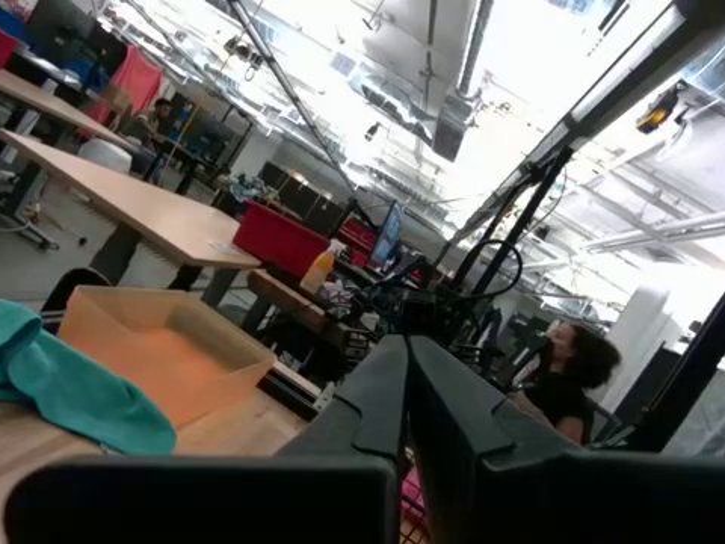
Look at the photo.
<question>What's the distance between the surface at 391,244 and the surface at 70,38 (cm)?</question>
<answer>297.4</answer>
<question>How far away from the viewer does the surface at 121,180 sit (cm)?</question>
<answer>191.0</answer>
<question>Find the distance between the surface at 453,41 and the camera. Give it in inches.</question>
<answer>167.9</answer>
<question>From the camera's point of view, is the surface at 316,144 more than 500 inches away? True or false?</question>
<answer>False</answer>
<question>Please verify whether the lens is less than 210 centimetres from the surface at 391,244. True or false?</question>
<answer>False</answer>
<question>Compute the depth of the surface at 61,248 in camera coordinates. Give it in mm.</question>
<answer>3352</answer>
